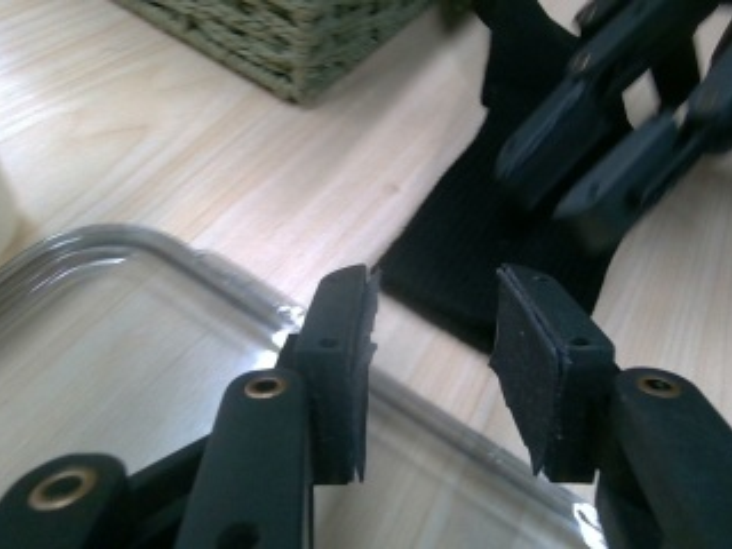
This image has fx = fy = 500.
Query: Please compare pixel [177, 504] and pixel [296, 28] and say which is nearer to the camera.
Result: Pixel [177, 504]
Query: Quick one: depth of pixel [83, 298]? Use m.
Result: 0.145 m
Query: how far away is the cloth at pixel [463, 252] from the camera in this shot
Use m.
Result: 0.173 m
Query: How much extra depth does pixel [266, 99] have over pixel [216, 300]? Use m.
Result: 0.053 m
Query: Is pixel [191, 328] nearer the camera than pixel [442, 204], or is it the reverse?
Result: Pixel [191, 328]
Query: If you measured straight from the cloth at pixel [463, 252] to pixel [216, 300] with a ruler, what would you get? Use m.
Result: 0.083 m
